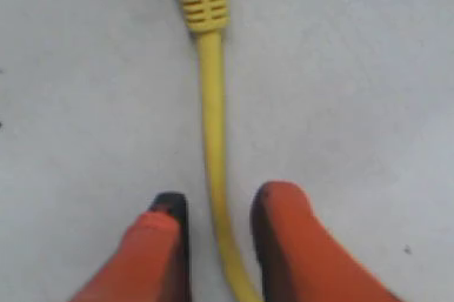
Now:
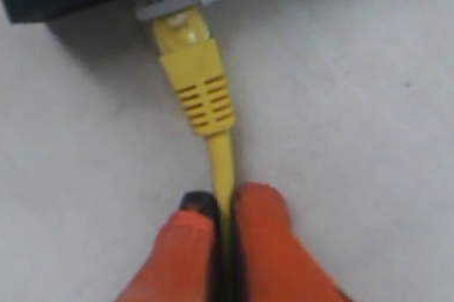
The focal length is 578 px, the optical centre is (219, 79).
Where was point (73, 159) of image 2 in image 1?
out of view
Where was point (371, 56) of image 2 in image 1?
out of view
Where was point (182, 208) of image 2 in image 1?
on the gripper
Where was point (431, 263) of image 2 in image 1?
[378, 107]
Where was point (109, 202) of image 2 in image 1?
out of view
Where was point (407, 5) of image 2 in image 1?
out of view
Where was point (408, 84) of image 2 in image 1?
out of view
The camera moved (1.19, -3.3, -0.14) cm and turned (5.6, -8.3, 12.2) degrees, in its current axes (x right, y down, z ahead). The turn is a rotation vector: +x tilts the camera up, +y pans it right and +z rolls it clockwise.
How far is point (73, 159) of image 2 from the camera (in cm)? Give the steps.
Match in image 1: out of view, so can't triangulate
Depth ≈ 12.9 cm
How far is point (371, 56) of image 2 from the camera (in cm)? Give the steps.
Match in image 1: out of view, so can't triangulate
Depth ≈ 13.0 cm
